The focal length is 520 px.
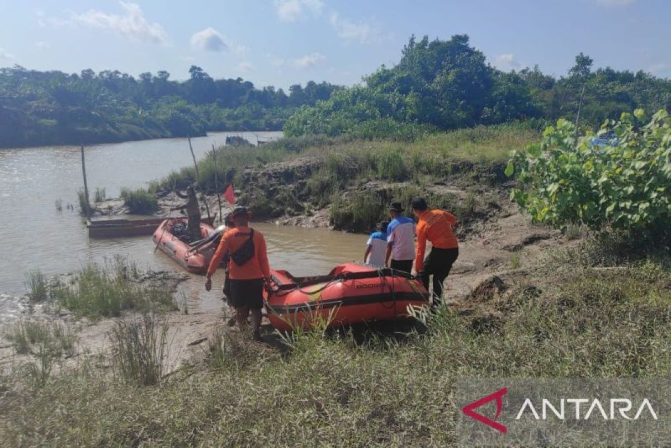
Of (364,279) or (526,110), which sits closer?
(364,279)

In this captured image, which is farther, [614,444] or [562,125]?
[562,125]

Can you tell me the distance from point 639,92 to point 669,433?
35579 mm

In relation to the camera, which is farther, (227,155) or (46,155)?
(46,155)

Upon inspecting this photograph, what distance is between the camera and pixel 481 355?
397 centimetres

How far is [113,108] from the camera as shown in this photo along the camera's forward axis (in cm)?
5884

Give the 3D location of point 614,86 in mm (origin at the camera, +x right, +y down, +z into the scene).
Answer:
(17428, -8583, 32594)

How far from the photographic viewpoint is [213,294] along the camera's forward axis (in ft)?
29.8

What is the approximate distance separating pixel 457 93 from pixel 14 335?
976 inches

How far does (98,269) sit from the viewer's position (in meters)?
9.78

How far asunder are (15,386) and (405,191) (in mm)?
10317

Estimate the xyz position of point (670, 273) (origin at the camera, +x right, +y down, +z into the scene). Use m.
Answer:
(3.49, 0.52, 5.43)

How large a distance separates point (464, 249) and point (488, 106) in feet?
60.3

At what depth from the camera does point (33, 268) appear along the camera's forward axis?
10.9 m

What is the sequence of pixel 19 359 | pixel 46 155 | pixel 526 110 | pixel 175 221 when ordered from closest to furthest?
pixel 19 359 < pixel 175 221 < pixel 526 110 < pixel 46 155

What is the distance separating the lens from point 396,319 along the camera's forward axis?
6.14 metres

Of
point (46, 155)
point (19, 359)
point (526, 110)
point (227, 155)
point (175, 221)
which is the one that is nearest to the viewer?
point (19, 359)

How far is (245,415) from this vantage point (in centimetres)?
363

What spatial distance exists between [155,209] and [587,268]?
594 inches

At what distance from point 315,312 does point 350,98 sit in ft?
79.7

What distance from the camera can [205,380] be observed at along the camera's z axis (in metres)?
4.31

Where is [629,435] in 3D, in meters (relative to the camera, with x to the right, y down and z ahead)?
(1.67, 1.20, 2.96)

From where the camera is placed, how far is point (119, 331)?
4984 millimetres
